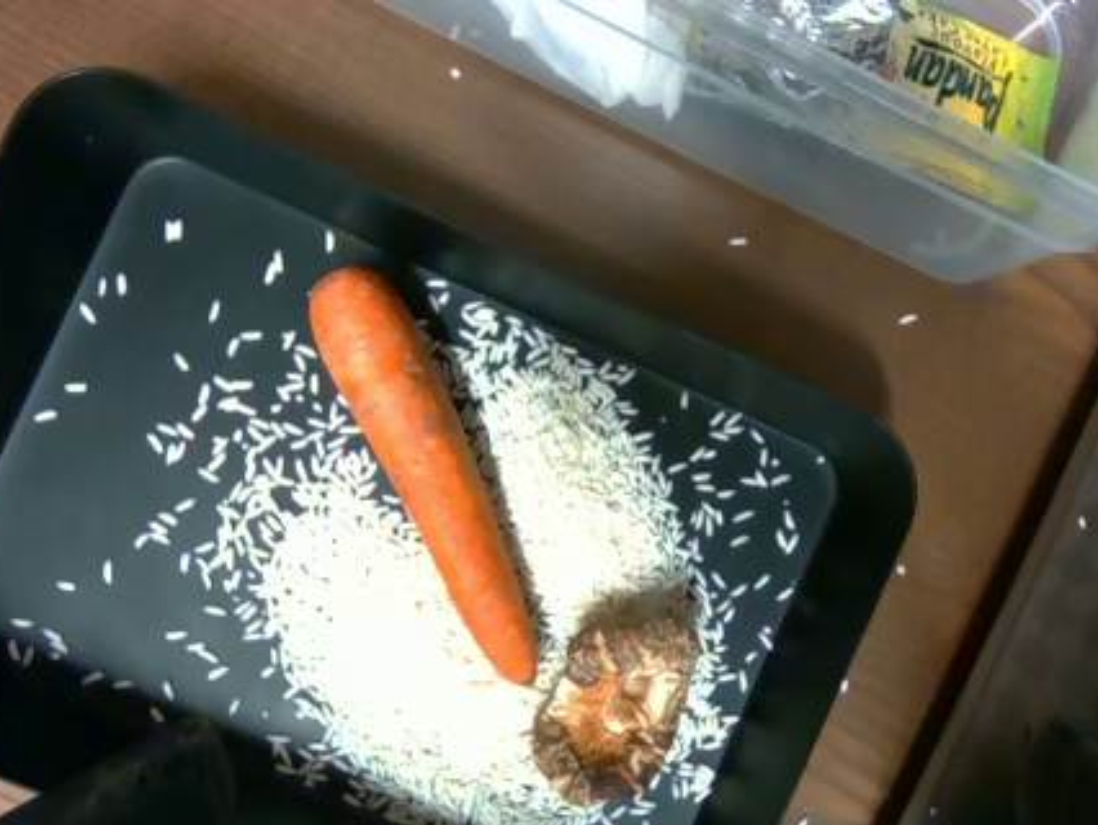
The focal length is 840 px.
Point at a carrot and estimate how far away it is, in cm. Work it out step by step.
Pixel: (377, 362)
Opposite edges: (335, 275), (534, 674)
Size in pixels = √((534 − 335)² + (674 − 275)²) = 446 px
True size ≈ 13.3 cm
Distance from the camera = focal length × true size ÷ size in pixels = 840 × 13.3 ÷ 446 = 25.0 cm
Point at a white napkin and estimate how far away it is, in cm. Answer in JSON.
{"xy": [596, 50], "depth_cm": 23.3}
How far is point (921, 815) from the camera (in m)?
0.283
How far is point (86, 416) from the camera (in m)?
0.259
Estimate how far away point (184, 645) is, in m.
0.262
